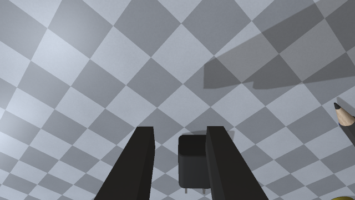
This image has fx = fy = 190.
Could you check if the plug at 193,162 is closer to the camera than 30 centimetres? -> Yes
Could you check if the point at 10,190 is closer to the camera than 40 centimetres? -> Yes
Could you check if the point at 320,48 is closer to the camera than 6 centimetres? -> No
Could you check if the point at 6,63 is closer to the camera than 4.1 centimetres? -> No
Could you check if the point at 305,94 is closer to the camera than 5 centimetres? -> No
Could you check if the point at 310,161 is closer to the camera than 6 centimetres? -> No
